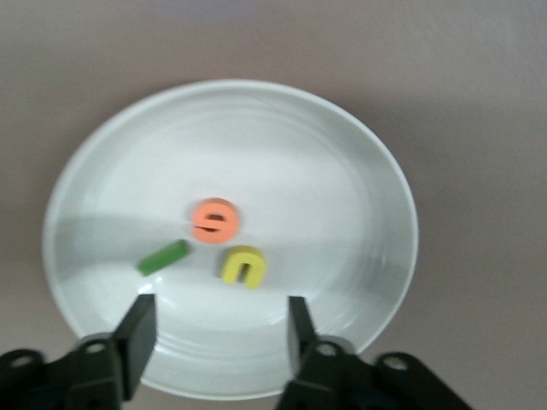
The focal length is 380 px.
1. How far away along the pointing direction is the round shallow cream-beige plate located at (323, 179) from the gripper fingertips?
49 mm
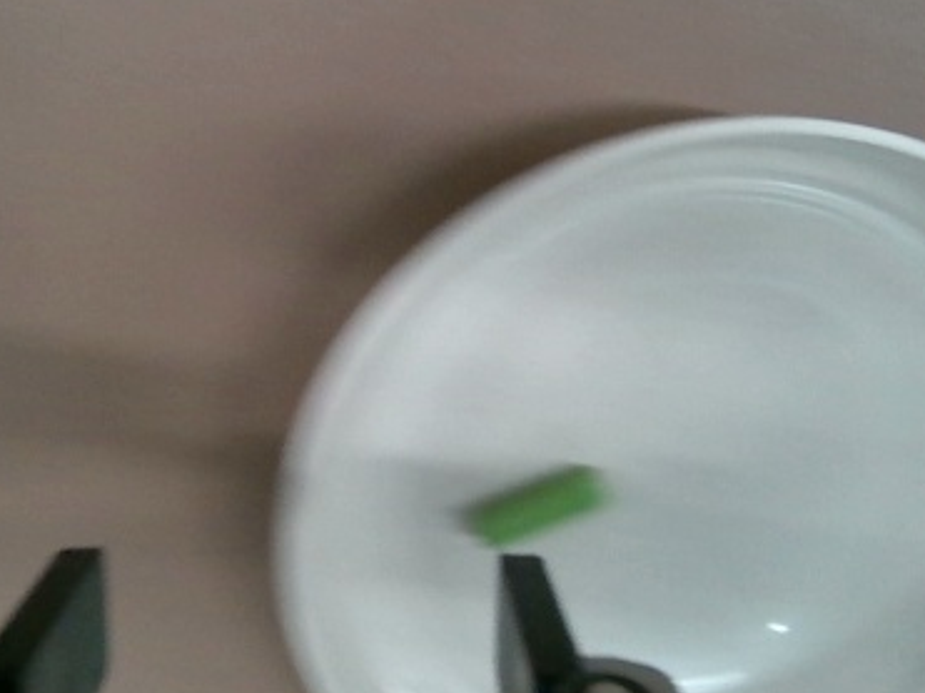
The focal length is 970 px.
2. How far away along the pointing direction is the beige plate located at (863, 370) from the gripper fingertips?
63 mm
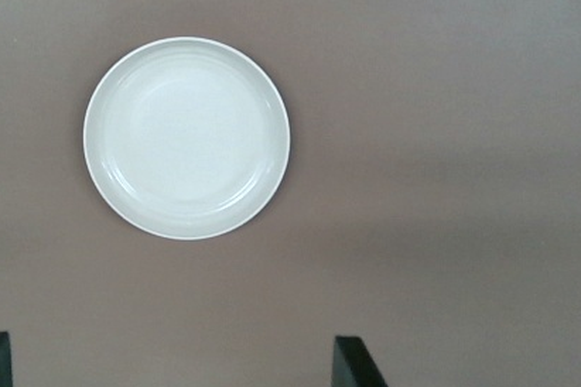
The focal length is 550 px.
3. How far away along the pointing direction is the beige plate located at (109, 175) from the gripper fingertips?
382 mm
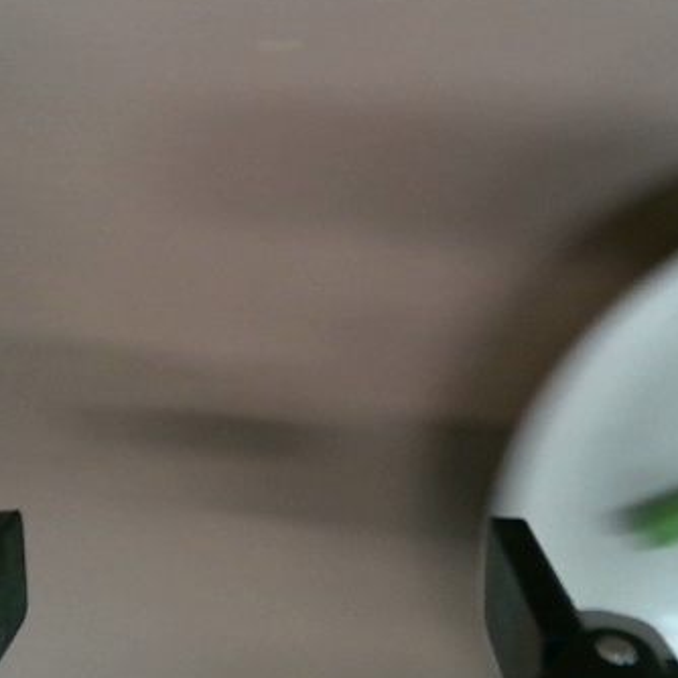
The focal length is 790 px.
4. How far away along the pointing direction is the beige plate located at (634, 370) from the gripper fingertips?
32 mm
